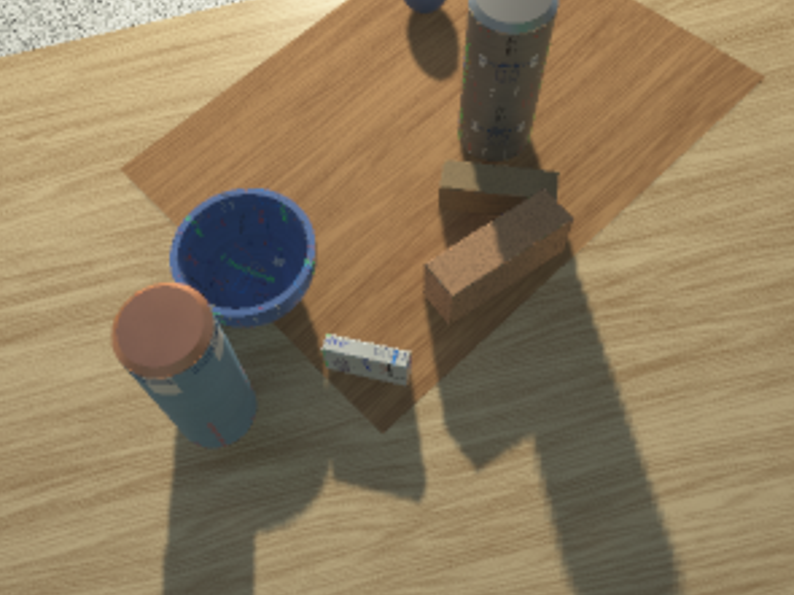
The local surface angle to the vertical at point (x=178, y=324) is 90°.
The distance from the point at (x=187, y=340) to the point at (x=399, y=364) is 0.148 m.
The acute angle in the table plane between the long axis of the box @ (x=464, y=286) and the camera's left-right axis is 35°.
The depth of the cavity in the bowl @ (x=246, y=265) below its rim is 0.048 m.
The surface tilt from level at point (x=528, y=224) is 1°.
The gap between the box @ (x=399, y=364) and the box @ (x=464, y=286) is 0.041 m.
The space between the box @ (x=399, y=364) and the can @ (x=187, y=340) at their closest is 0.050 m.
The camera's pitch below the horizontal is 64°.
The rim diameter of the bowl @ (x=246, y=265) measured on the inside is 0.085 m.
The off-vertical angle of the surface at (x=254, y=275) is 90°.
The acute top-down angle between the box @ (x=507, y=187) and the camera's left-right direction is 9°.
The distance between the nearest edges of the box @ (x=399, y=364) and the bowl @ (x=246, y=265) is 0.029 m.
